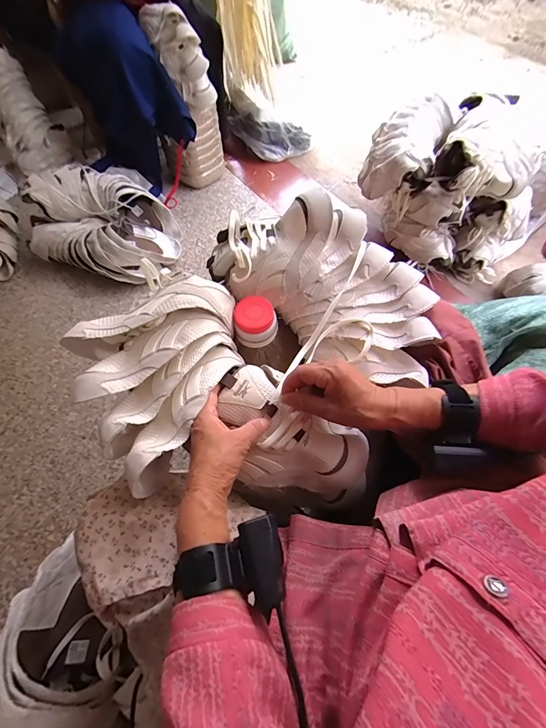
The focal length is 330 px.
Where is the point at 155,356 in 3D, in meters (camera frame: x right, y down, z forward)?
(-0.143, -0.009, 0.400)

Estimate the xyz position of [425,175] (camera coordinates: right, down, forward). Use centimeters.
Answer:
(39.4, -48.7, 85.5)

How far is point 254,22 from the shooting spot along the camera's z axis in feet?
2.993

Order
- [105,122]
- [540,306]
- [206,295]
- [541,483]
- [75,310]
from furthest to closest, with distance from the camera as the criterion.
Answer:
[105,122] → [75,310] → [540,306] → [206,295] → [541,483]

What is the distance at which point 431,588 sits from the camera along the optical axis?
20.4cm

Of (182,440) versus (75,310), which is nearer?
(182,440)

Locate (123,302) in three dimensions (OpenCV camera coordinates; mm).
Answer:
(-452, -186, 999)

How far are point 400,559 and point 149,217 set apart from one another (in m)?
1.118

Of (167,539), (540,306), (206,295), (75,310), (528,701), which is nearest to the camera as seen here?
(528,701)

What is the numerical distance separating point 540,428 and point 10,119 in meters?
1.758

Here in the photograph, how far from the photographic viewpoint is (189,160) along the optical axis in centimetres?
114.3

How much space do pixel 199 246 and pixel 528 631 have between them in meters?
1.133

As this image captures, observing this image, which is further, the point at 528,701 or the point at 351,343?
the point at 351,343

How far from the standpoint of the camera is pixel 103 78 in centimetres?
100.3

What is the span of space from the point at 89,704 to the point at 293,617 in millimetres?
316

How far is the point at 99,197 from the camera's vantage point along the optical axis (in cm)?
98.1

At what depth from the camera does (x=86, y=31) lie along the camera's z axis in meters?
0.954

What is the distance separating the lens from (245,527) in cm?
29.5

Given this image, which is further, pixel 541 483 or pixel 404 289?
pixel 404 289

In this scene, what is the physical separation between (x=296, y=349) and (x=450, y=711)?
42.3 cm

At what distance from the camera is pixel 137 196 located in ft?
3.269

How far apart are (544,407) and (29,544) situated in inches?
37.01

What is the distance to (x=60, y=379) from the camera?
0.890 meters
